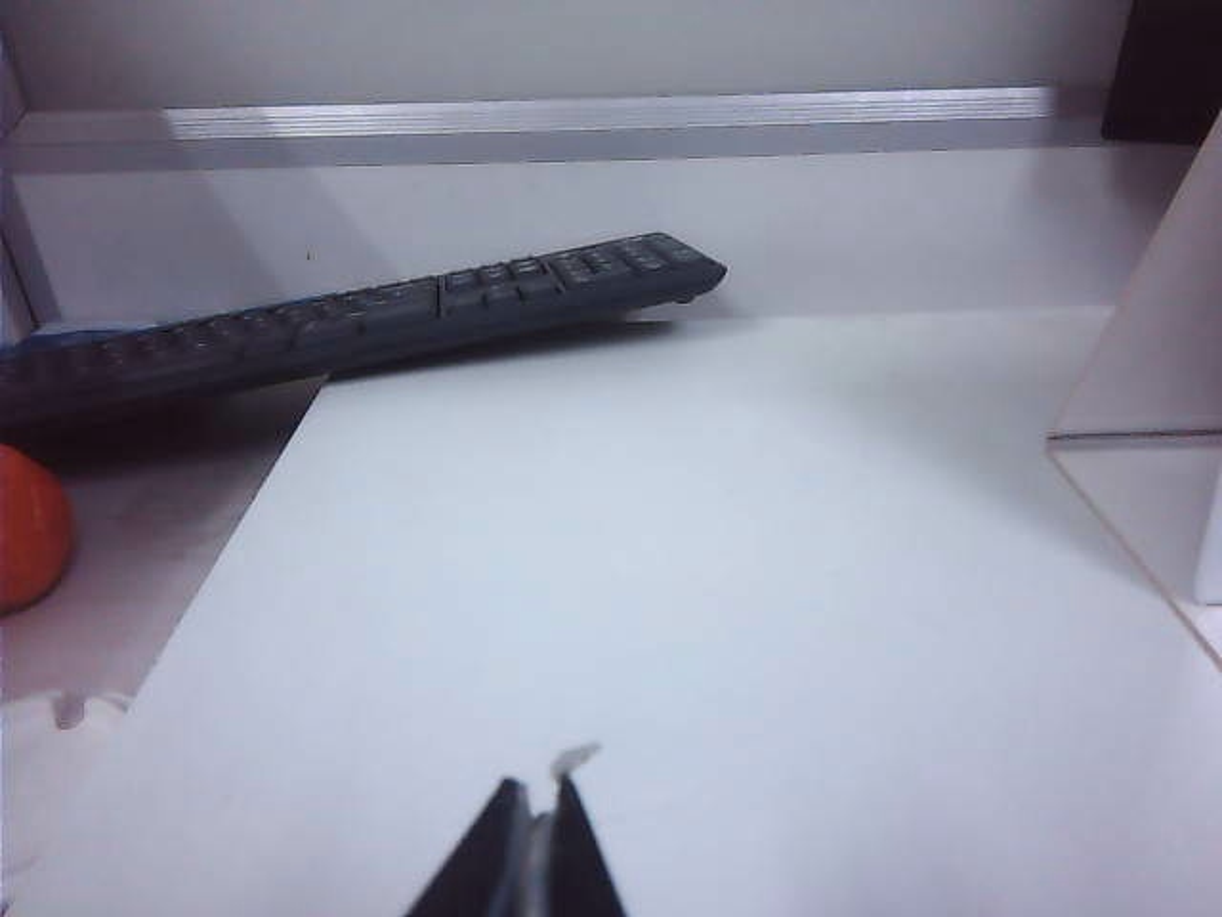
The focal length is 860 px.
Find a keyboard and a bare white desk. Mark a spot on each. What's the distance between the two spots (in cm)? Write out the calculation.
Keyboard: at (365, 327), depth ≈ 43.1 cm
Bare white desk: at (671, 574), depth ≈ 29.9 cm
Gap across the image ≈ 17.9 cm
Depth gap = 43.1 - 29.9 = 13.2 cm
Total distance = √(gap across the image² + depth gap²) = √(17.9² + 13.2²) = 22.2 cm
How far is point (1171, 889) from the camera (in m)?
0.195
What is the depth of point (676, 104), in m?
0.518
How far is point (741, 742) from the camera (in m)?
0.235
